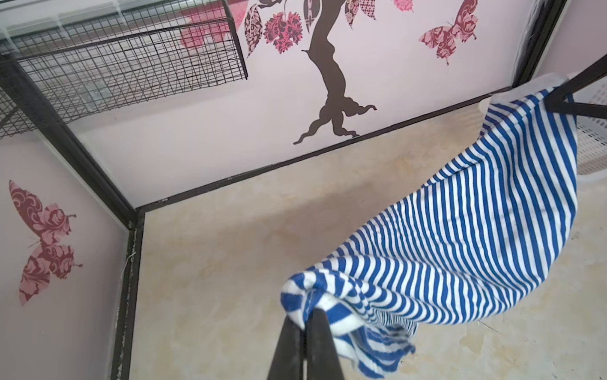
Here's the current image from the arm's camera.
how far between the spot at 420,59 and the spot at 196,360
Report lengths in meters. 0.81
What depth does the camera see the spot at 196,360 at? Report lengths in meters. 0.51
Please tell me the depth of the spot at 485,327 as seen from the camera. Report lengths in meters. 0.49
